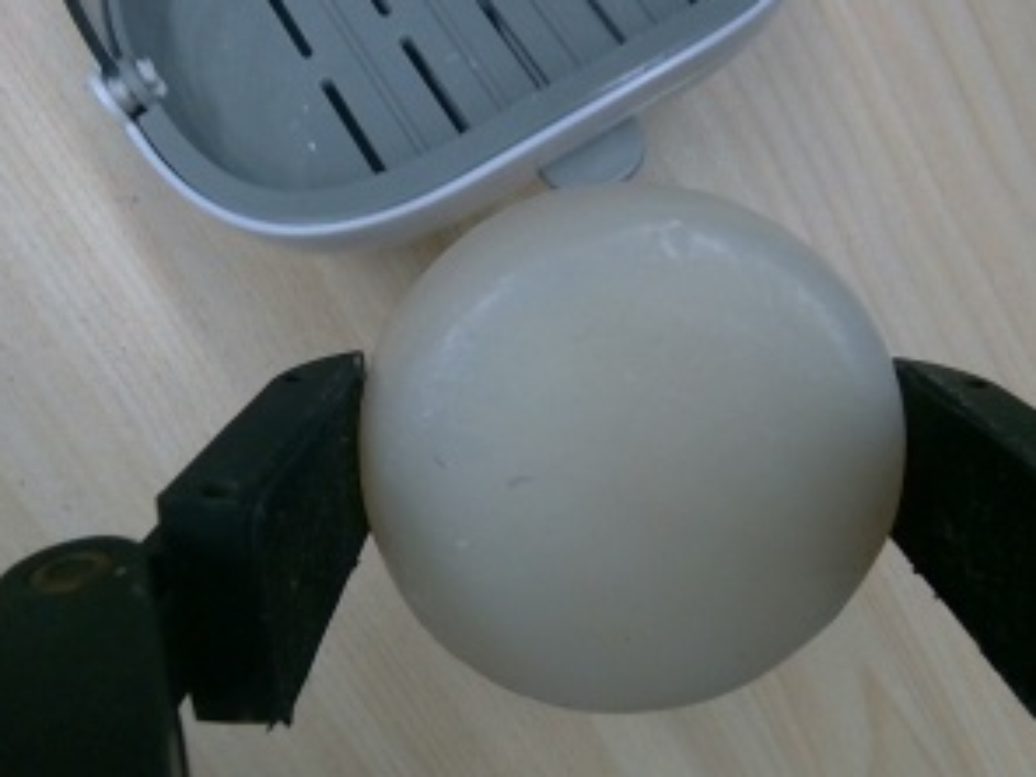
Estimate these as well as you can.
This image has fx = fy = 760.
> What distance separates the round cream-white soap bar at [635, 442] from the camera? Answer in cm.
approximately 8 cm
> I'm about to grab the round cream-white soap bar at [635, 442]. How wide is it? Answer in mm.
approximately 59 mm
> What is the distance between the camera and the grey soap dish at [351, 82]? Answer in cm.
approximately 15 cm
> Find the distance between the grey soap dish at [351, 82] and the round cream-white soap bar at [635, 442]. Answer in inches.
approximately 4 in
